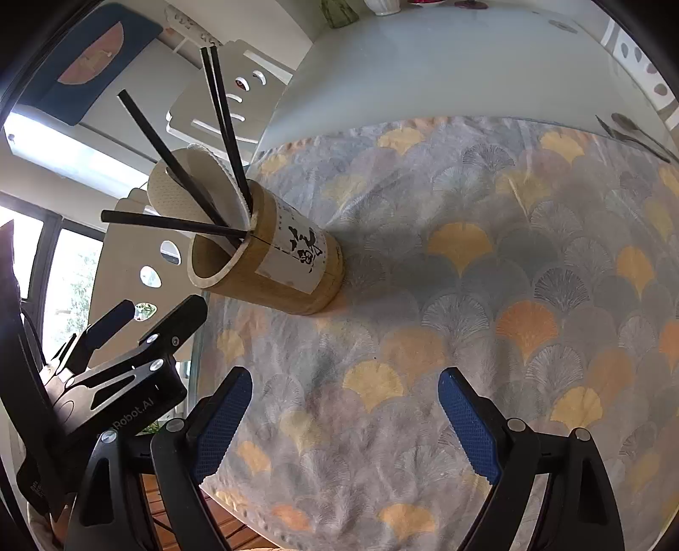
Q1. Okay, point (378, 135) versus point (167, 340): which one's closer to the camera?
a) point (167, 340)
b) point (378, 135)
A1. a

Q2. Depth comparison between point (164, 340) and point (428, 440): which is farther?
a) point (164, 340)
b) point (428, 440)
A2. b

Q3. Could you work out the distance between point (445, 140) and point (167, 340)?
a) 301 mm
b) 104 mm
c) 177 mm
d) 512 mm
A3. a

Q4. Measure point (197, 340) to point (481, 107), straight line.
a) 1217 mm
b) 779 mm
c) 319 mm
d) 498 mm
A4. d

Q5. How far is point (481, 107) from me, looking through this camera?
a) 218 mm
b) 420 mm
A5. a

Q6. Checking: how far is point (445, 140) from my camera right now?
a) 629 mm
b) 228 mm
c) 379 mm
d) 138 mm
A6. b

